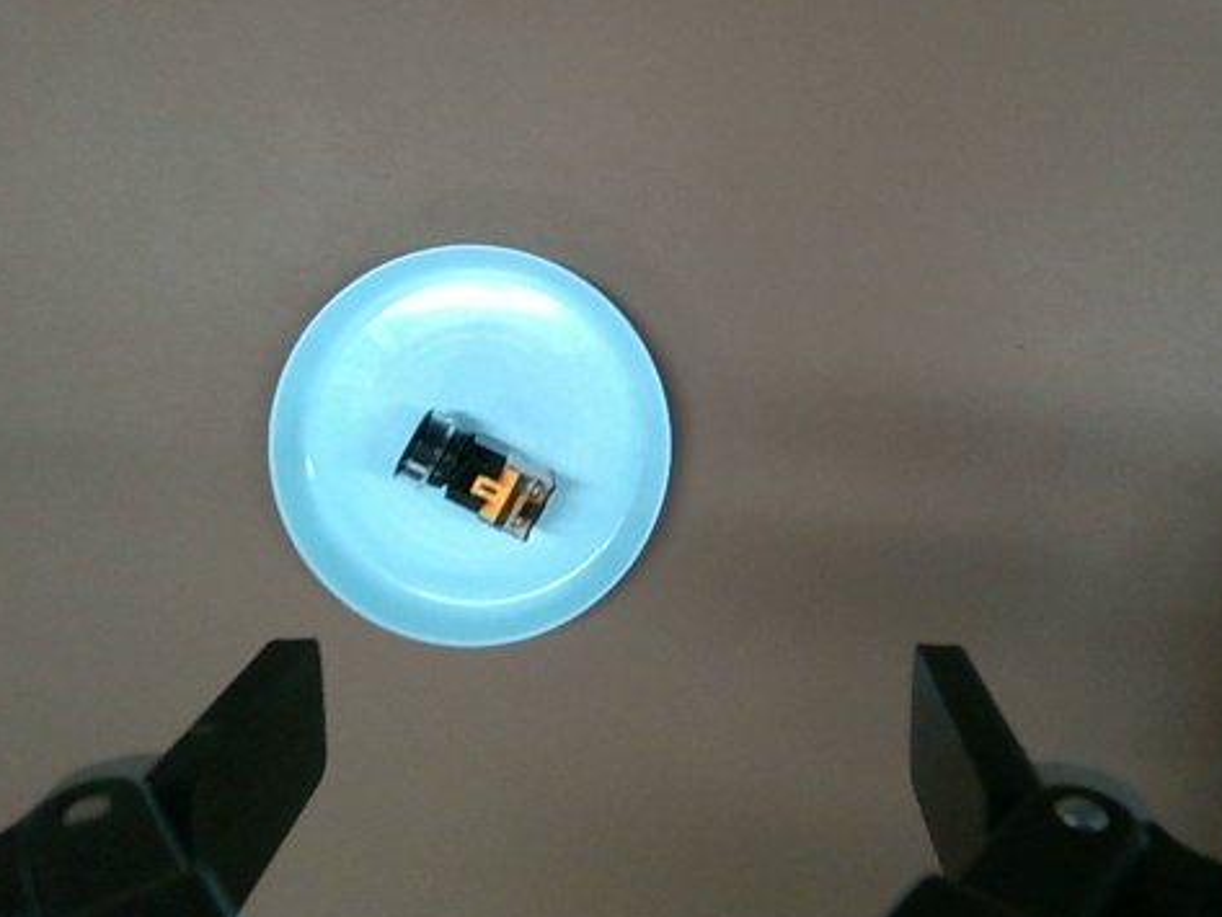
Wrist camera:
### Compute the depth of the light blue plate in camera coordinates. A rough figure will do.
I'd estimate 478 mm.

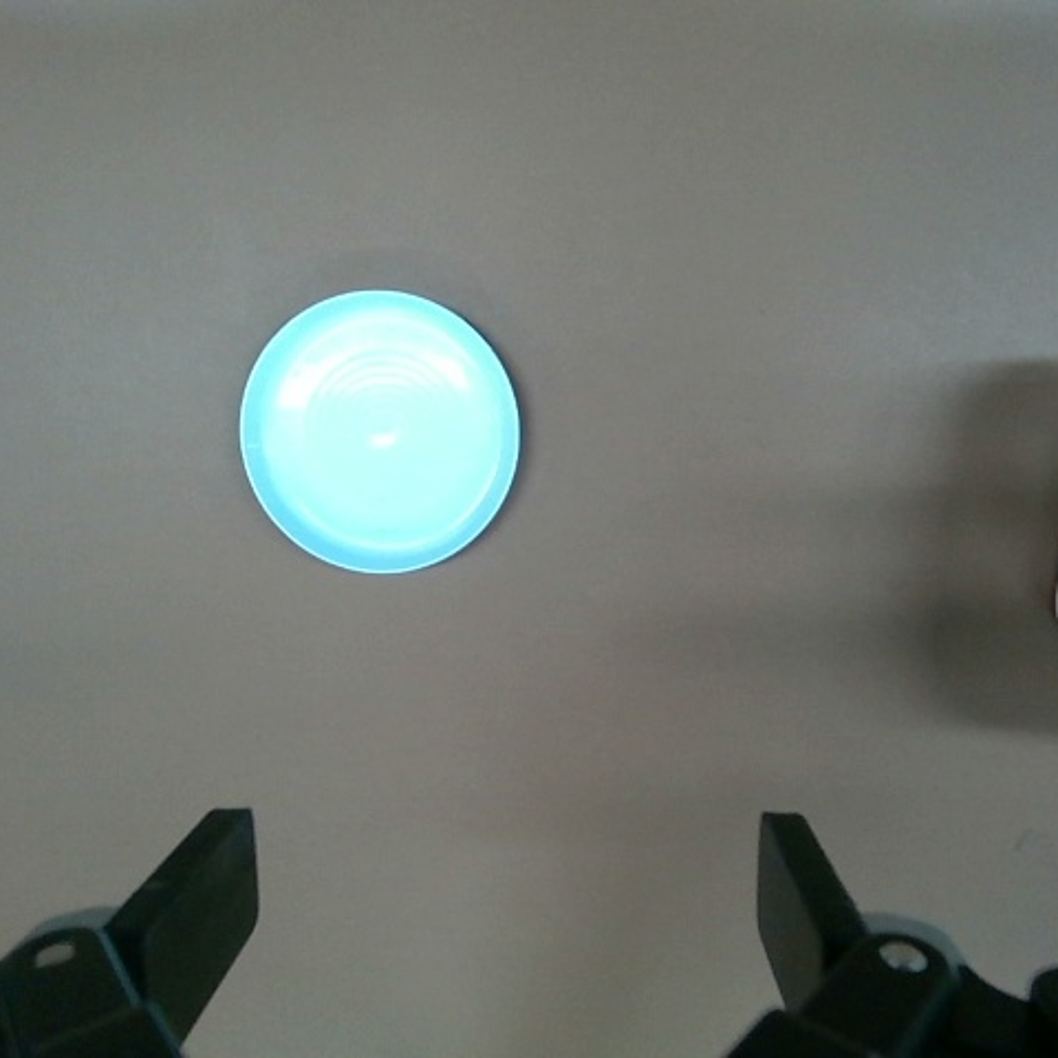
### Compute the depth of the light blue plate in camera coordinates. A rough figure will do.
I'd estimate 576 mm.

